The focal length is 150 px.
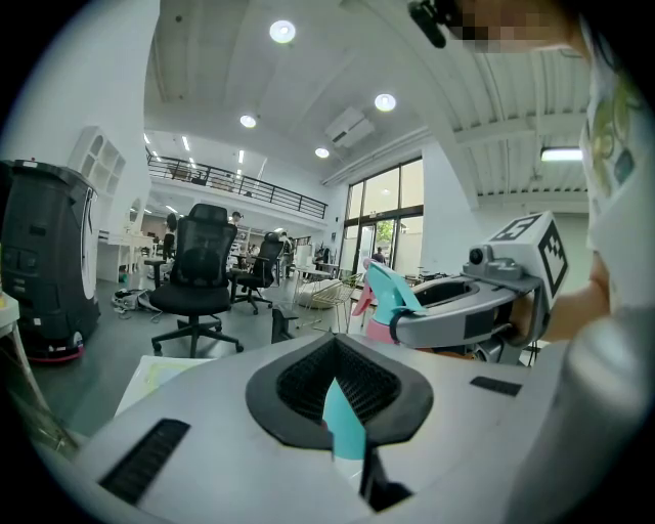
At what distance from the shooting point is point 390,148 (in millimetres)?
3726

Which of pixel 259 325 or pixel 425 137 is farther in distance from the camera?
pixel 425 137

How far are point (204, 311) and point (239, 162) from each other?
670.7 cm

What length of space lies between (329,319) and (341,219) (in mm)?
4472

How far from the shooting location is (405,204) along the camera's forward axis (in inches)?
154.57

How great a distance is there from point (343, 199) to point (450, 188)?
12.556 ft

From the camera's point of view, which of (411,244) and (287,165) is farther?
(287,165)

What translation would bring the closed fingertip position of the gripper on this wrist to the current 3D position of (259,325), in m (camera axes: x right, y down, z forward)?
(-0.723, 0.614, 1.314)

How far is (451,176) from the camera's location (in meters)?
2.664

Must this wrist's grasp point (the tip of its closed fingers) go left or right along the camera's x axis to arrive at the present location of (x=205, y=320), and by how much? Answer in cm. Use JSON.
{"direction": "left", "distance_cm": 107.8}

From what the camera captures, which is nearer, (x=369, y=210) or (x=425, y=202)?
(x=425, y=202)

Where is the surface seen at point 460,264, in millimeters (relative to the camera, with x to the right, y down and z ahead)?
(2569, 80, 2525)

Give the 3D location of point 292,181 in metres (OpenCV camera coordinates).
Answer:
(-1.489, -3.126, 5.635)

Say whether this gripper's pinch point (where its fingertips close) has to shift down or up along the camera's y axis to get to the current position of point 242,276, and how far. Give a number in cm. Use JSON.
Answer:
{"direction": "down", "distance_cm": 14.4}

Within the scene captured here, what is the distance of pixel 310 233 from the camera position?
6.703 m

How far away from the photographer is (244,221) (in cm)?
531.5

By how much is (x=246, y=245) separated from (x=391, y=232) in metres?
4.838

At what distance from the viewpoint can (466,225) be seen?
2.466 m

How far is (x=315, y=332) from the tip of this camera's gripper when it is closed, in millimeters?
1664

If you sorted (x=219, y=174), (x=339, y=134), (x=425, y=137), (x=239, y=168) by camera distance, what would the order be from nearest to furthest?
(x=425, y=137)
(x=339, y=134)
(x=219, y=174)
(x=239, y=168)

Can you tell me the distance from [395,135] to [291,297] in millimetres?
5067

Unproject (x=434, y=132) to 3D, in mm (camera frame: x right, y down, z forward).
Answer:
(1069, -1313, 1124)

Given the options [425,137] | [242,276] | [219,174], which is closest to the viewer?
[242,276]

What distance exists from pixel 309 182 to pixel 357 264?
390.8 cm

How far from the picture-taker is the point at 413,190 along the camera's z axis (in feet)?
12.203

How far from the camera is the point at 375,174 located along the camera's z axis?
4888 mm

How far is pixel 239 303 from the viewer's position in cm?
191.2
